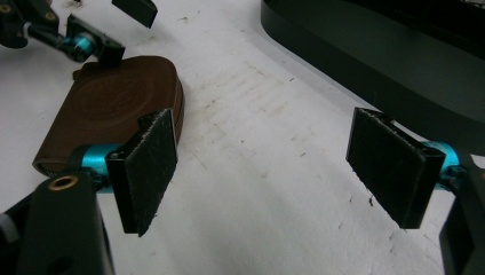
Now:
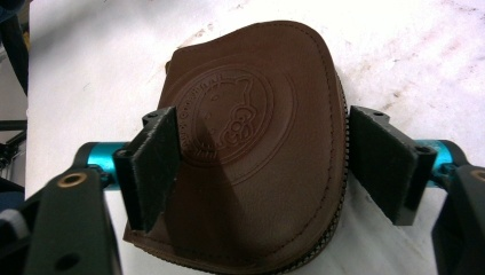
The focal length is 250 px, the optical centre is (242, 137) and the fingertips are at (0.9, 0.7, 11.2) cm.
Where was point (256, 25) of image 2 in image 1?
[141, 55]
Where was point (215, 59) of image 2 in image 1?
[112, 71]
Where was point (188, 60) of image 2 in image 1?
[94, 69]
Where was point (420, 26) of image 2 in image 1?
[232, 71]
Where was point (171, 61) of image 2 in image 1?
[80, 70]
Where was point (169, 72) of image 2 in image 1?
[78, 77]
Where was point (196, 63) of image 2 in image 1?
[99, 72]
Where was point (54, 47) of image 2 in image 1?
out of view
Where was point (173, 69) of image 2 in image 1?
[81, 74]
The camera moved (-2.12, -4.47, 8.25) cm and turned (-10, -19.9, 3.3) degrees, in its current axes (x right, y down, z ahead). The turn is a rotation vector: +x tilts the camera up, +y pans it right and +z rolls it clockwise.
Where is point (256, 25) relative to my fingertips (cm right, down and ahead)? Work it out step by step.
Match in image 1: (141, 55)
Lens distortion: small
Without the rotation = (141, 55) rotated by (10, 19.9, -3.3) degrees = (224, 15)
Shift in x = 224 - 256 = -32 px
Pixels from centre = 224 - 242 = -18 px
Depth = (focal length * move right - pixels from centre * move ahead) / shift = (250 * (-2.12) - (-18) * 8.25) / (-32) = (-530 - (-148.5)) / (-32) = -381.5 / (-32) = 11.9 cm
Right of the camera = (x - centre x) * depth / focal length = (256 - 242) * 11.9 / 250 = 0.7 cm
Down from the camera = (y - centre y) * depth / focal length = (25 - 137) * 11.9 / 250 = -5.3 cm
From the fingertips = (right, down, depth) - fingertips = (0.7, -5.3, 11.9) - (0.9, 0.7, 11.2) = (-0.2, -6.0, 0.7) cm
Would the fingertips close on that exact spot? no
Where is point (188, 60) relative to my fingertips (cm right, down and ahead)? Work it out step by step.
Match in image 1: (94, 69)
Lens distortion: small
Without the rotation = (94, 69) rotated by (10, 19.9, -3.3) degrees = (185, 37)
Shift in y = 37 - 60 = -23 px
Pixels from centre = 37 - 137 = -100 px
Depth = (focal length * move down - pixels from centre * move ahead) / shift = (250 * (-4.47) - (-100) * 8.25) / (-23) = (-1117.5 - (-825)) / (-23) = -292.5 / (-23) = 12.7 cm
Right of the camera = (x - centre x) * depth / focal length = (188 - 242) * 12.7 / 250 = -2.7 cm
Down from the camera = (y - centre y) * depth / focal length = (60 - 137) * 12.7 / 250 = -3.9 cm
From the fingertips = (right, down, depth) - fingertips = (-2.7, -3.9, 12.7) - (0.9, 0.7, 11.2) = (-3.6, -4.6, 1.5) cm
Would the fingertips close on that exact spot? no
